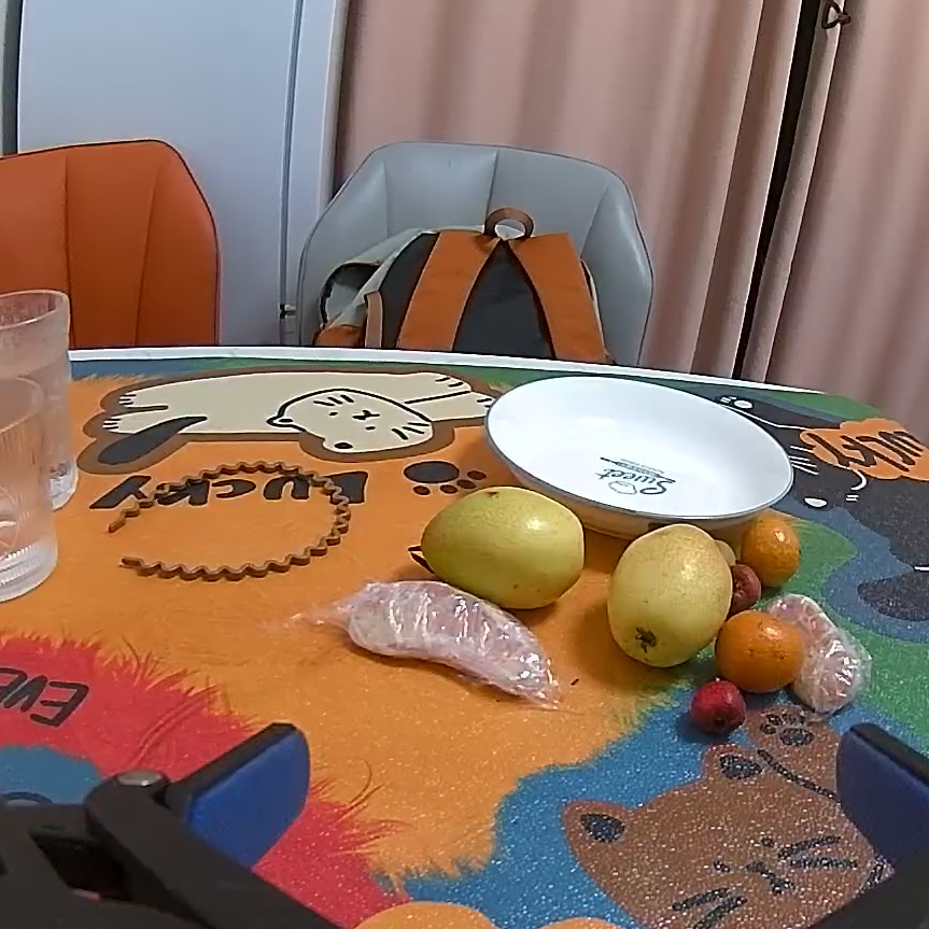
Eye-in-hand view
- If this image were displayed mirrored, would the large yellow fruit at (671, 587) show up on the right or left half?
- left
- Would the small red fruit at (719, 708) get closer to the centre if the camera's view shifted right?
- yes
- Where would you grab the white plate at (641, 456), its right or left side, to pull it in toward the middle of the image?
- left
